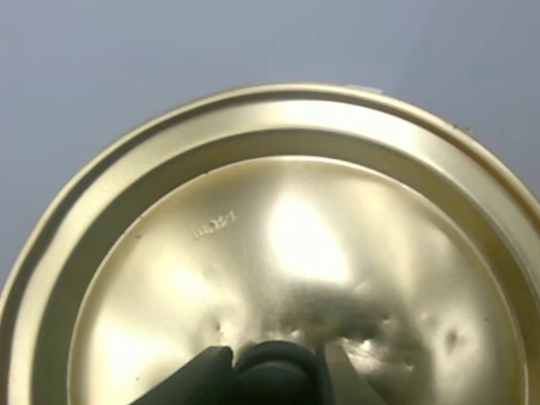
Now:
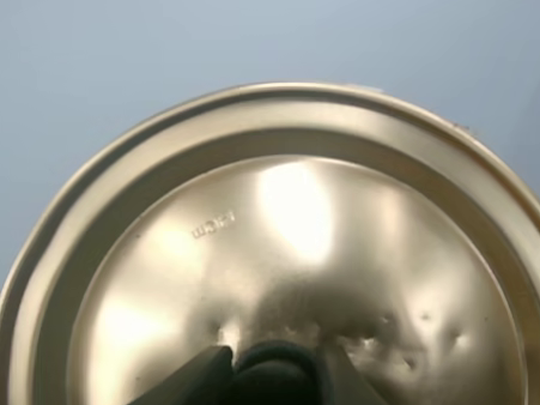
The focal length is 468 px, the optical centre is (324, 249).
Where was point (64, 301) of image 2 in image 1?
moved
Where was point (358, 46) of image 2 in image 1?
out of view
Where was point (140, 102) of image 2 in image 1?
out of view
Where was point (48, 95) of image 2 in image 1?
out of view
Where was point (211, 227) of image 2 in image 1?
moved
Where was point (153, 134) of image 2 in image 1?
moved
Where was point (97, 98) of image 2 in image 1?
out of view
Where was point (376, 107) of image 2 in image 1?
moved
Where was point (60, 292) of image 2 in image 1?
moved
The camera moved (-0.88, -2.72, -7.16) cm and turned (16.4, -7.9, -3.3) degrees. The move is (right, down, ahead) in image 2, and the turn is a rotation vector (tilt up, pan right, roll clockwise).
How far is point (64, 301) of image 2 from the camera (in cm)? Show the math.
In image 1: it moved, so can't triangulate
Estimated depth ≈ 14.1 cm
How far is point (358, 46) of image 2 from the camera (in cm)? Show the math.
In image 1: out of view, so can't triangulate
Estimated depth ≈ 42.7 cm
